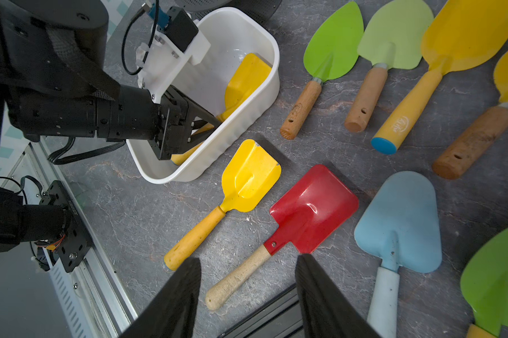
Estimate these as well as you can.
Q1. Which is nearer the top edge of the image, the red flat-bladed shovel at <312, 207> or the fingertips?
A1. The red flat-bladed shovel at <312, 207> is closer to the top edge than the fingertips.

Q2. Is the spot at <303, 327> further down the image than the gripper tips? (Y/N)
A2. Y.

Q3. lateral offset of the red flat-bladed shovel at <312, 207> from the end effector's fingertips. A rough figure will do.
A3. 0.08 meters to the right, more or less.

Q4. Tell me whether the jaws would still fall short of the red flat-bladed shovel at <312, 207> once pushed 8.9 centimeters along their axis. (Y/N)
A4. Y

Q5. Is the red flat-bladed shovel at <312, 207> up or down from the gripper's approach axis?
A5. Move the gripper down.

